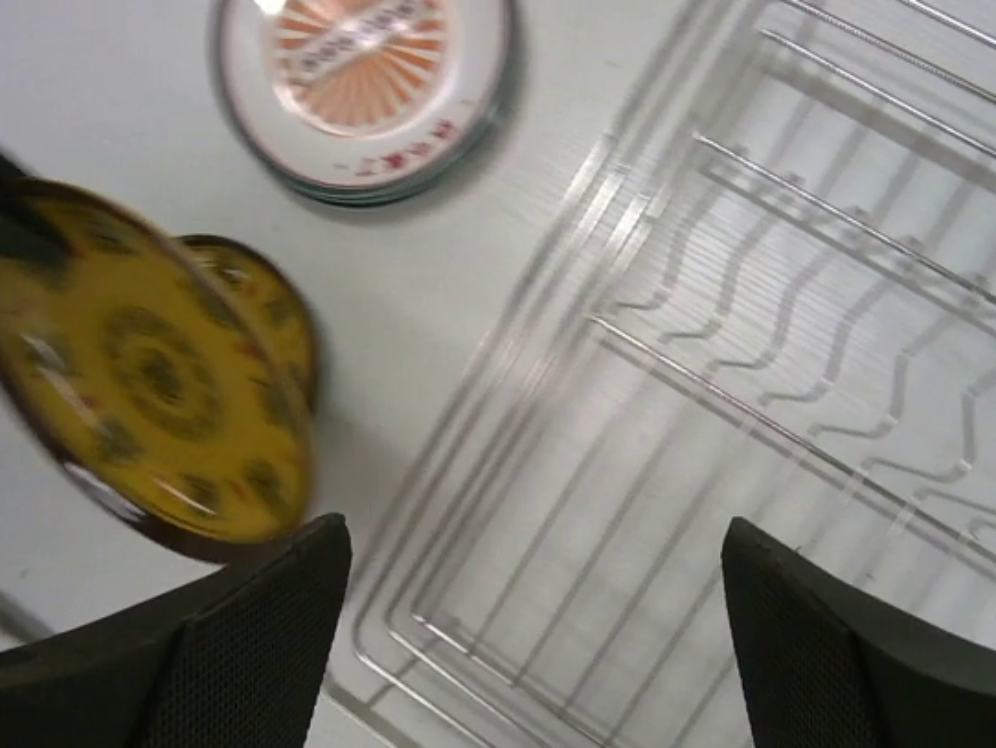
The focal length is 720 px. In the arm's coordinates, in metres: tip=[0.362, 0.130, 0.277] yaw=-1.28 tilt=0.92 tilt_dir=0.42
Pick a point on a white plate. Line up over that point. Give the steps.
White plate: at (353, 100)
Spot straight below the gripper: (635, 491)
Offset right in the image: about -0.160 m
Offset up in the image: about 0.223 m
Image right, in the arm's axes = (cos(yaw), sin(yaw)) = (cos(-1.28), sin(-1.28)) = (0.287, -0.958)
Image up, in the arm's axes = (-sin(yaw), cos(yaw)) = (0.958, 0.287)
Move = offset right * image right + offset up * image up = -0.160 * (0.287, -0.958) + 0.223 * (0.958, 0.287) = (0.168, 0.217) m
Target = tip + move = (0.362, 0.130) + (0.168, 0.217) = (0.530, 0.347) m
Distance to move = sqrt(0.168^2 + 0.217^2) = 0.274 m
Lined up to begin with (within 0.02 m)? 0.274 >= 0.02, so no
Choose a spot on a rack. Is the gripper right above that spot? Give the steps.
Rack: at (835, 307)
Spot straight below the gripper: (635, 491)
Offset right in the image: about 0.107 m
Offset up in the image: about 0.099 m
Image right, in the arm's axes = (cos(yaw), sin(yaw)) = (cos(-1.28), sin(-1.28)) = (0.287, -0.958)
Image up, in the arm's axes = (-sin(yaw), cos(yaw)) = (0.958, 0.287)
Move = offset right * image right + offset up * image up = 0.107 * (0.287, -0.958) + 0.099 * (0.958, 0.287) = (0.126, -0.074) m
Target = tip + move = (0.362, 0.130) + (0.126, -0.074) = (0.488, 0.056) m
Distance to move = sqrt(0.126^2 + (-0.074)^2) = 0.146 m
Lined up (within 0.02 m)? 0.146 >= 0.02, so no
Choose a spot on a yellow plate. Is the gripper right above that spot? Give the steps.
Yellow plate: at (125, 357)
Spot straight below the gripper: (635, 491)
Offset right in the image: about -0.167 m
Offset up in the image: about 0.051 m
Image right, in the arm's axes = (cos(yaw), sin(yaw)) = (cos(-1.28), sin(-1.28)) = (0.287, -0.958)
Image up, in the arm's axes = (-sin(yaw), cos(yaw)) = (0.958, 0.287)
Move = offset right * image right + offset up * image up = -0.167 * (0.287, -0.958) + 0.051 * (0.958, 0.287) = (0.001, 0.175) m
Target = tip + move = (0.362, 0.130) + (0.001, 0.175) = (0.363, 0.305) m
Distance to move = sqrt(0.001^2 + 0.175^2) = 0.175 m
Lined up (within 0.02 m)? 0.175 >= 0.02, so no
